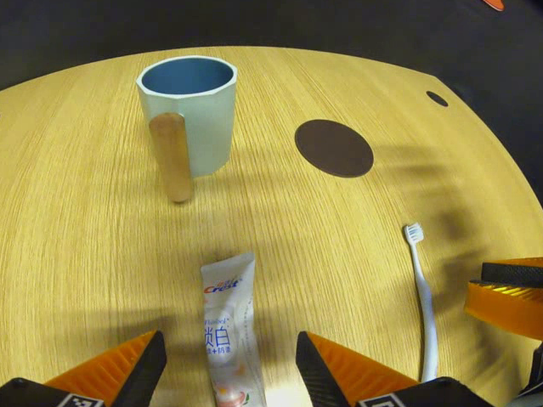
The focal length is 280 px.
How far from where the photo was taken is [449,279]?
0.233m

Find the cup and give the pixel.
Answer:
(190,116)

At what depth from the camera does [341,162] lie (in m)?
0.282

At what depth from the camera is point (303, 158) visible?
0.272 metres

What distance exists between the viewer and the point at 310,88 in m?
0.362

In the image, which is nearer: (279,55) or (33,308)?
(33,308)

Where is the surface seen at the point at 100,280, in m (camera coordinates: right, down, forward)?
(-0.132, 0.068, 0.173)

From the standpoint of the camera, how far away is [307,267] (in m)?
0.211

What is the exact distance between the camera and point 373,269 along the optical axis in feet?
0.729

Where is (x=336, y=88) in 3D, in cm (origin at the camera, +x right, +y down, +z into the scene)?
(10.8, -20.2, 38.3)

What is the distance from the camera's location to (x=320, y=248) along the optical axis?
8.74 inches

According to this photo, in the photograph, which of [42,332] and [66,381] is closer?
[66,381]

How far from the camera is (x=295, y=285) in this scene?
0.200 metres

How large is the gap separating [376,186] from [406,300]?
0.136 meters

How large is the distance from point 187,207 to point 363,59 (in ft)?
1.786

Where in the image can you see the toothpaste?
(232, 350)

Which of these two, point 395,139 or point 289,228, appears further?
point 395,139

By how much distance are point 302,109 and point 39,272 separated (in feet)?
1.153

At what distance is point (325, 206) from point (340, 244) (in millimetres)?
41
